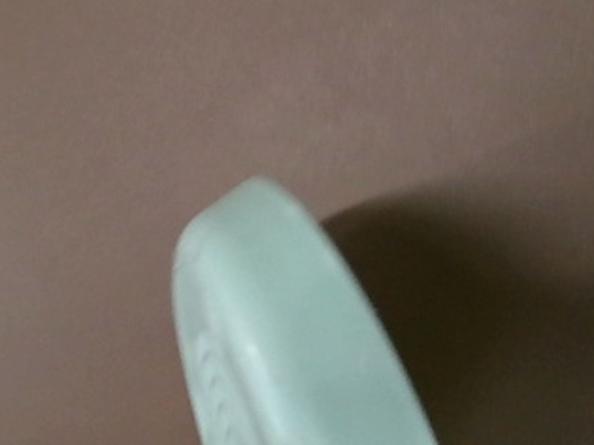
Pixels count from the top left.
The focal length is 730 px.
is point (368, 21) closer than 20cm to the camera
Write 1 for yes and 0 for no. Answer: 0
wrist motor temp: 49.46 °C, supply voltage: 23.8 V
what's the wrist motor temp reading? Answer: The wrist motor temp reads 49.46 °C.
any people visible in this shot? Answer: No, there are no people in view.
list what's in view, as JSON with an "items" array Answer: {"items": ["pale green rounded object", "brownish surface", "dark shadow"]}
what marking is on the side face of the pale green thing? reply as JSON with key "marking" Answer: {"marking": "a row of small raised or embossed curved shapes"}
